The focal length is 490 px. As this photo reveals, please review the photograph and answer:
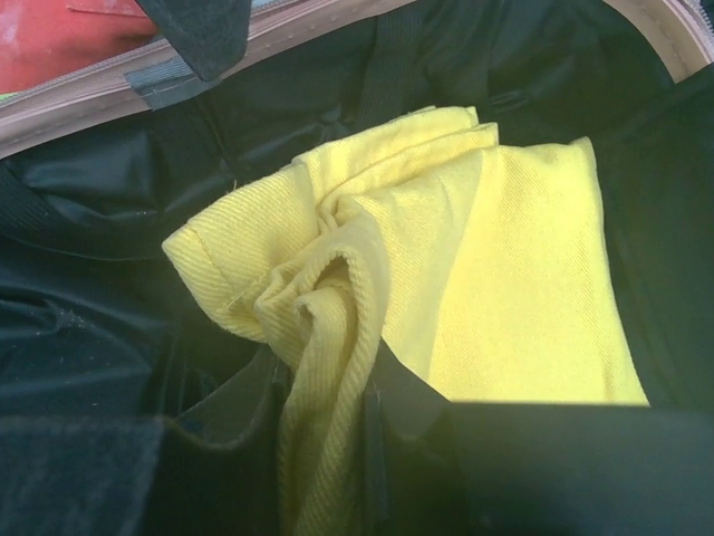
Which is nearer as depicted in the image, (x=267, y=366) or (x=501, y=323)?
(x=267, y=366)

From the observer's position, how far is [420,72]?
9.50 inches

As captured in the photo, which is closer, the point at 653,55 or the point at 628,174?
the point at 653,55

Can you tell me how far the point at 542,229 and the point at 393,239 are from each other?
11.1 cm

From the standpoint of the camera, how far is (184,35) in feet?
0.341

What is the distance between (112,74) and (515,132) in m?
0.198

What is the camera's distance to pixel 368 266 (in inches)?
4.19

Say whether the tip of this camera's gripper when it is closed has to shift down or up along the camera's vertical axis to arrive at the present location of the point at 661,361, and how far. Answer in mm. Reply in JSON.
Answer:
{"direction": "down", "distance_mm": 26}

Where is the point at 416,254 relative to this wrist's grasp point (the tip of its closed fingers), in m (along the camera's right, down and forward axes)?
(0.029, -0.025, 0.021)

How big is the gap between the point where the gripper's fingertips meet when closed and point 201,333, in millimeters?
96

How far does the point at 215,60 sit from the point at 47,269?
0.149 m

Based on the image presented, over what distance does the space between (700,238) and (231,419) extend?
223 mm

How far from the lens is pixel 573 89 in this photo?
0.243 metres

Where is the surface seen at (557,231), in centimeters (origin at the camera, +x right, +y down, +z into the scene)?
(9.7, -1.8, 23.9)

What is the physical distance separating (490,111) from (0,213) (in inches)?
9.28

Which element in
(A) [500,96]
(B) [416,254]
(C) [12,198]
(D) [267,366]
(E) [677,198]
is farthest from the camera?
(A) [500,96]

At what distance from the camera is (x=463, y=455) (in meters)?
0.034

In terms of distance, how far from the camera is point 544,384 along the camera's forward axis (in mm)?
234

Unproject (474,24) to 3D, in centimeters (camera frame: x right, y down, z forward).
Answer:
(5.4, -11.3, 22.6)

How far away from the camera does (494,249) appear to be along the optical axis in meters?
0.230

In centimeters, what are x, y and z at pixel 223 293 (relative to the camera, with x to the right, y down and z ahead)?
(-3.1, 0.6, 11.2)

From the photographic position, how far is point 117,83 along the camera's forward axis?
7.01 inches

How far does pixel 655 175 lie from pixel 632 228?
2.7 centimetres

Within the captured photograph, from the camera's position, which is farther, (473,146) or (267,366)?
(473,146)

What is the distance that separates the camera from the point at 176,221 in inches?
9.21

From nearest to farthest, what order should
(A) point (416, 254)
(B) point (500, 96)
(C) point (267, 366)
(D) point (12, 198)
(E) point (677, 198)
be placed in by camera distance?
(C) point (267, 366)
(A) point (416, 254)
(D) point (12, 198)
(E) point (677, 198)
(B) point (500, 96)

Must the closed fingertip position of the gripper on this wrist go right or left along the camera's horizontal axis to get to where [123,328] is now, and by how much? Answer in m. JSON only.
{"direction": "left", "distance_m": 0.093}
